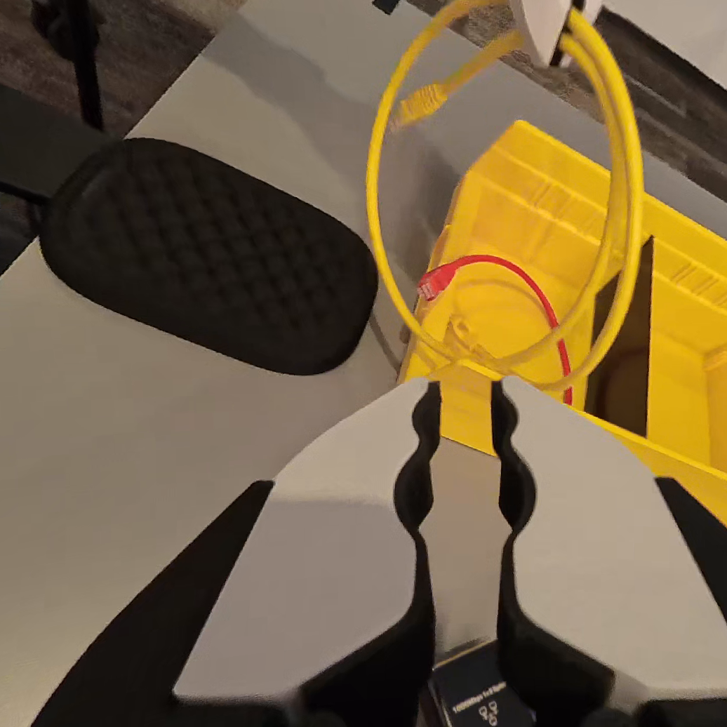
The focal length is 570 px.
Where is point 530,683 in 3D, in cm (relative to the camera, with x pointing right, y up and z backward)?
(2.1, -4.1, -6.7)

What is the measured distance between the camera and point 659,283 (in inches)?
17.54

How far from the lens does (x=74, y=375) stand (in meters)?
0.33

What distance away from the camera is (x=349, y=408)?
1.201 ft

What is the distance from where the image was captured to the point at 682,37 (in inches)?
93.81

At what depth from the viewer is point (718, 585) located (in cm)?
6.6

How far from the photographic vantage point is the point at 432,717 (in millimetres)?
269

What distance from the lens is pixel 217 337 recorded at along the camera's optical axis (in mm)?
352

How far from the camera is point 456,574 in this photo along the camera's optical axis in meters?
0.33

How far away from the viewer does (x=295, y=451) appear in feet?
1.12

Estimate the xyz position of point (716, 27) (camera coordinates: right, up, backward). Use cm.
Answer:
(150.6, 143.1, -230.2)

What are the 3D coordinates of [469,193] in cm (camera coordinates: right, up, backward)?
(8.1, 12.3, -42.0)
